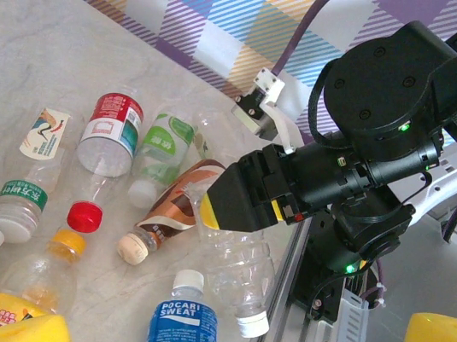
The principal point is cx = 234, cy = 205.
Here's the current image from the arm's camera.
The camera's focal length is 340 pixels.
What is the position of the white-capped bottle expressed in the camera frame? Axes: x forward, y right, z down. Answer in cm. 28.2, -4.6, 10.8
